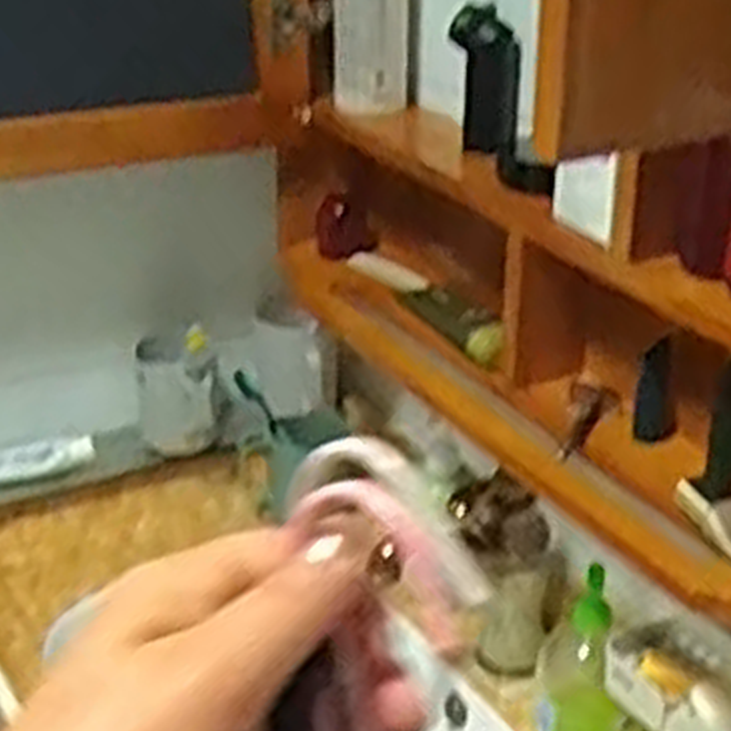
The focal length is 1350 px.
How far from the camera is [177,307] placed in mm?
1444

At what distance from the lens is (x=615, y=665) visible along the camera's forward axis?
1013 millimetres

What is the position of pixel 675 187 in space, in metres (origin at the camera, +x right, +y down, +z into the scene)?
(0.200, -0.115, 0.863)

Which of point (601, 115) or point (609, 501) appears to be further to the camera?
point (609, 501)

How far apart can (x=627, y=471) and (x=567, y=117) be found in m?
0.53

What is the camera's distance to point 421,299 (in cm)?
121.2

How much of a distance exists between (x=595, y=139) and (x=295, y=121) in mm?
813

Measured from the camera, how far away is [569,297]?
108.1 cm

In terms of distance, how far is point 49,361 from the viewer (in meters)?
1.45

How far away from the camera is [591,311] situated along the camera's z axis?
1.11 m

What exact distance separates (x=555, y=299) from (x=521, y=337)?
4.0 cm

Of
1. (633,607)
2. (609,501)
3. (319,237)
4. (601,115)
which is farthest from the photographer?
(319,237)

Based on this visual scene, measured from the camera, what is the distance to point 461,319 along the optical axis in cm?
114.5

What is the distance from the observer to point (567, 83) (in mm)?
509

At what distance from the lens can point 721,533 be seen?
0.87m

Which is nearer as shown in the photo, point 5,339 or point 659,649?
point 659,649

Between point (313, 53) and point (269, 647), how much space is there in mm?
1028

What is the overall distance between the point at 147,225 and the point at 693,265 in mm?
660

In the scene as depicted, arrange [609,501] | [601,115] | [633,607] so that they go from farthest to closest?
[633,607], [609,501], [601,115]

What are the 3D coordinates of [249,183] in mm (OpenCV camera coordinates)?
(-117, -184, 1374)

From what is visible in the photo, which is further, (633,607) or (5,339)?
(5,339)

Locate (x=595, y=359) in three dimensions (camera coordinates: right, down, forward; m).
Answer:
(0.190, -0.005, 1.105)

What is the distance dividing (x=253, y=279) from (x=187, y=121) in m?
0.22
